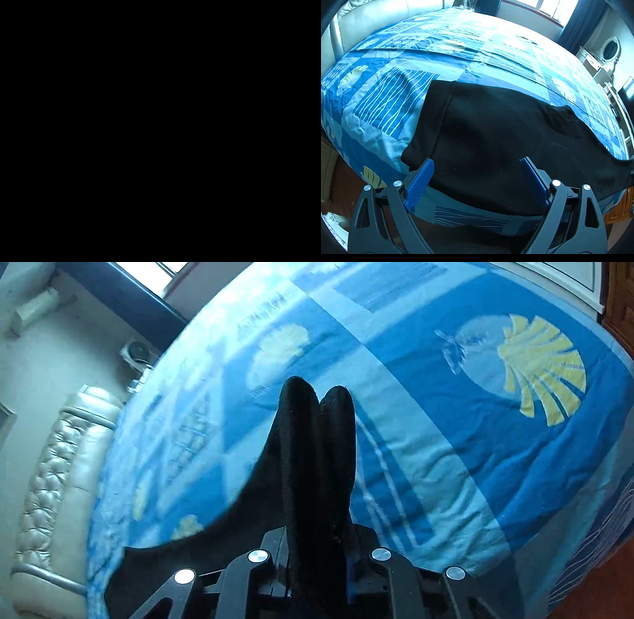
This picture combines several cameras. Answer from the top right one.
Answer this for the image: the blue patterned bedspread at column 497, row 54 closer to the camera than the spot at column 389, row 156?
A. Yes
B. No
B
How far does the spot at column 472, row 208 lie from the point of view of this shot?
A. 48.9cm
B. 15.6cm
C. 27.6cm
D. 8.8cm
B
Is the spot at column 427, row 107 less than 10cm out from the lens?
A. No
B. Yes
A
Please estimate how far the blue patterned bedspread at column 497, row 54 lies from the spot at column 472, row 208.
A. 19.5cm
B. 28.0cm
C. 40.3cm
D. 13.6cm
C
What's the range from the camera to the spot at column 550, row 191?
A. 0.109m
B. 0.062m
B
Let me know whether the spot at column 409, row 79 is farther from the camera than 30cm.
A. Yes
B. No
B
